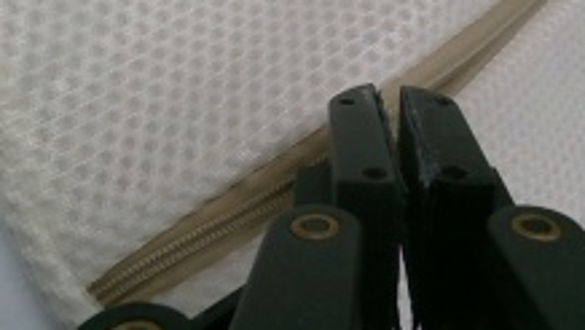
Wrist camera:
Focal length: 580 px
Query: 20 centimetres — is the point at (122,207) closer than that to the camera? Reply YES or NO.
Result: YES
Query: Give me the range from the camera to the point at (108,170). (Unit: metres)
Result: roughly 0.118 metres
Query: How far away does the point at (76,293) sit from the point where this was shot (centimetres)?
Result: roughly 11.7 centimetres
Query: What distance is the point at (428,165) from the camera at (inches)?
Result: roughly 3.3 inches
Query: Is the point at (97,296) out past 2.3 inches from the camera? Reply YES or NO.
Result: YES
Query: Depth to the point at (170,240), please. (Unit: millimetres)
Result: roughly 114 millimetres
